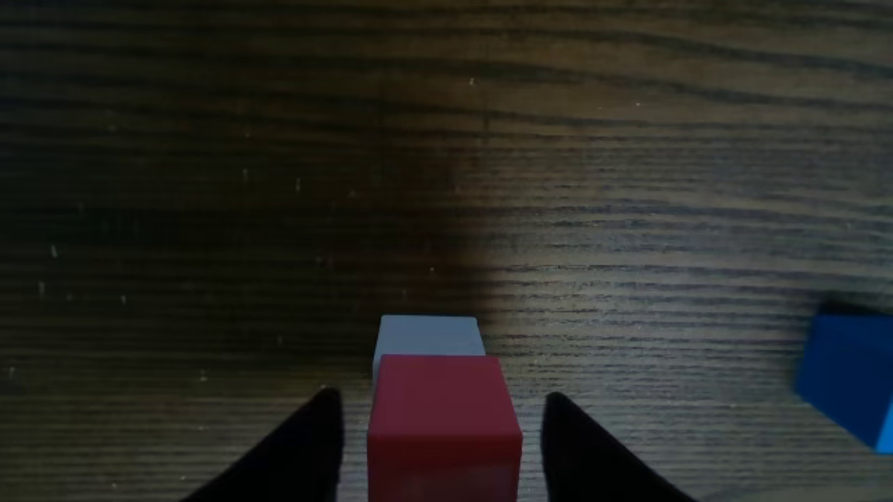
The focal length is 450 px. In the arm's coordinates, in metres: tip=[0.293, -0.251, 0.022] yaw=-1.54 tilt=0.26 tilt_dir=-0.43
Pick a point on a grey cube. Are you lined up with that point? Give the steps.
Grey cube: pixel (429, 335)
Where the gripper would land: (437, 419)
Error right in the image ≈ -0.002 m
Error up in the image ≈ 0.011 m
Image right, in the arm's axes = (cos(yaw), sin(yaw)) = (cos(-1.54), sin(-1.54)) = (0.031, -1.000)
Image up, in the arm's axes = (-sin(yaw), cos(yaw)) = (1.000, 0.031)
Move = error right × image right + error up × image up = -0.002 × (0.031, -1.000) + 0.011 × (1.000, 0.031) = (0.011, 0.002) m
New position = tip + move = (0.293, -0.251) + (0.011, 0.002) = (0.304, -0.249) m
Length of the move = √(0.011² + 0.002²) = 0.011 m
Lined up (within 0.02 m)? 0.011 < 0.02, so yes
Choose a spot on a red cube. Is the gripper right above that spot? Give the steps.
Red cube: pixel (445, 432)
Where the gripper would land: (437, 419)
Error right in the image ≈ 0.000 m
Error up in the image ≈ 0.010 m (measured in the arm's xy plane; from this camera angle, the point appears below the landing spot)
Image right, in the arm's axes = (cos(yaw), sin(yaw)) = (cos(-1.54), sin(-1.54)) = (0.031, -1.000)
Image up, in the arm's axes = (-sin(yaw), cos(yaw)) = (1.000, 0.031)
Move = error right × image right + error up × image up = 0.000 × (0.031, -1.000) + 0.010 × (1.000, 0.031) = (0.010, 0.000) m
New position = tip + move = (0.293, -0.251) + (0.010, 0.000) = (0.303, -0.251) m
Length of the move = √(0.010² + 0.000²) = 0.010 m
Lined up (within 0.02 m)? 0.010 < 0.02, so yes
